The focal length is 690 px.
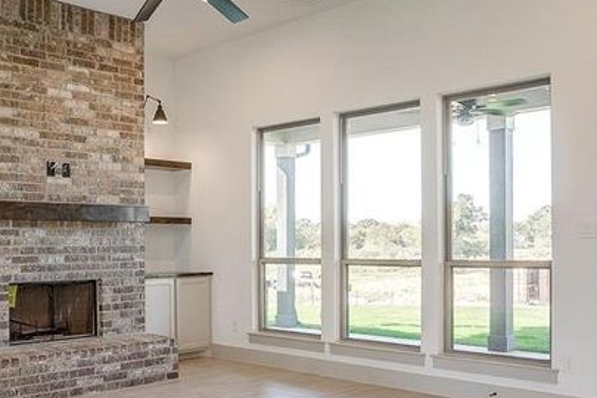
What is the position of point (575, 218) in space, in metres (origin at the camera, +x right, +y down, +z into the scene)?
(1.84, 0.15, 4.90)

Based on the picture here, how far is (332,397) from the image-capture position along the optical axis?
530 cm

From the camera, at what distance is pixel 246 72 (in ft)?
23.1

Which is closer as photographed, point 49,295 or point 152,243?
point 49,295

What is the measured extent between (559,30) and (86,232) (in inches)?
158

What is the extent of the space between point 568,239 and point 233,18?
269 centimetres

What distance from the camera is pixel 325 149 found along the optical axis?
20.9 feet

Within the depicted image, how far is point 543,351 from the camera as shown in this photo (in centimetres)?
512

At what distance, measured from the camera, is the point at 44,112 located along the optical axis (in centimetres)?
575

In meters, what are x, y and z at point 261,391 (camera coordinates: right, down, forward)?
(-0.30, 1.55, 5.44)

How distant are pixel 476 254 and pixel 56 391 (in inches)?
134

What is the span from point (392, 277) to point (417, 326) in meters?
0.47

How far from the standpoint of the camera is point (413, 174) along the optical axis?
5915 millimetres

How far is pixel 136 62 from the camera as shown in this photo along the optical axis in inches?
256

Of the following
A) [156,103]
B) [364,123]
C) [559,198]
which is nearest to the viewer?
[559,198]

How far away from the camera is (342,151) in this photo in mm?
6419

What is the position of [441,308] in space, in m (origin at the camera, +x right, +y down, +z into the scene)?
(1.11, 0.88, 5.55)

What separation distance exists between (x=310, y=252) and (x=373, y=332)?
3.33 feet

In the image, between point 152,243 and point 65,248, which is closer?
point 65,248

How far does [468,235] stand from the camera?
5.56 metres

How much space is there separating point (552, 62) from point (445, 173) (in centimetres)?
112

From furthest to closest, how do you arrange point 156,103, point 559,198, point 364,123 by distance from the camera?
point 156,103 → point 364,123 → point 559,198

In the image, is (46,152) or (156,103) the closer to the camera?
(46,152)
